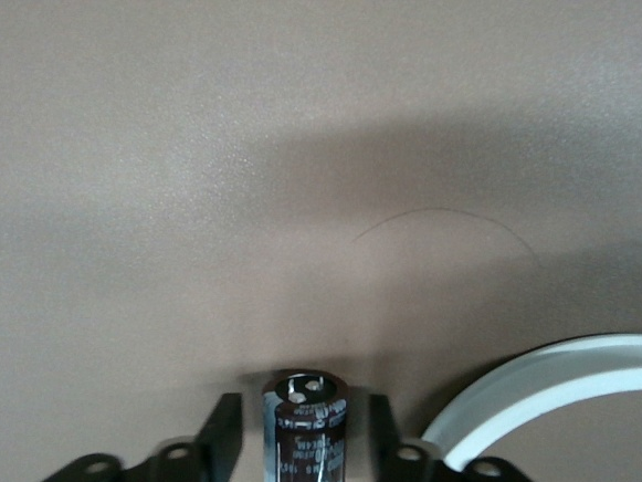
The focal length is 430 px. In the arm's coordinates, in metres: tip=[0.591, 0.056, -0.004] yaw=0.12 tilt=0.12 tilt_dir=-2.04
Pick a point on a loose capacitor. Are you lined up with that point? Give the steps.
Loose capacitor: pixel (306, 448)
Spot straight below the gripper: (303, 432)
Error right in the picture ~ 0.004 m
Error up in the picture ~ 0.011 m, ignoring height (the point only appears below the landing spot because of the viewpoint)
Picture right, in the arm's axes = (cos(yaw), sin(yaw)) = (cos(0.12), sin(0.12)) = (0.993, 0.120)
Picture up, in the arm's axes = (-sin(yaw), cos(yaw)) = (-0.120, 0.993)
Move = error right * picture right + error up * picture up = 0.004 * (0.993, 0.120) + 0.011 * (-0.120, 0.993) = (0.003, 0.011) m
New position = tip + move = (0.591, 0.056) + (0.003, 0.011) = (0.594, 0.067) m
Distance to move = sqrt(0.003**2 + 0.011**2) = 0.011 m
Lined up (within 0.02 m)? 0.011 < 0.02, so yes
